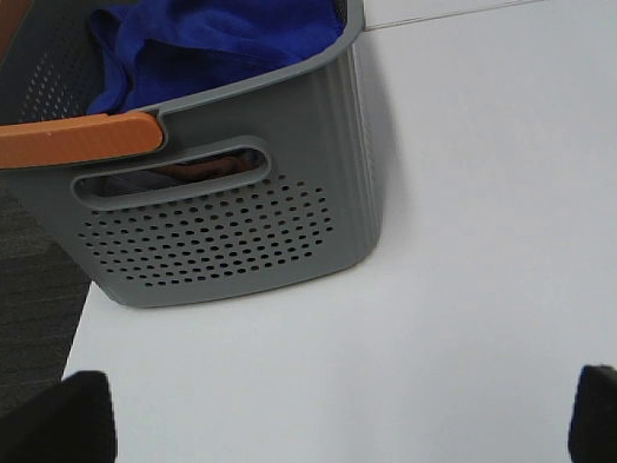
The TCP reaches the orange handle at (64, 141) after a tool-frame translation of 15 centimetres to the left, 2 centimetres up and 21 centimetres forward.
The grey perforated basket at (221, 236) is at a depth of 40 centimetres.
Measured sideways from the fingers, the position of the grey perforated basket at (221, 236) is 8 centimetres to the left.
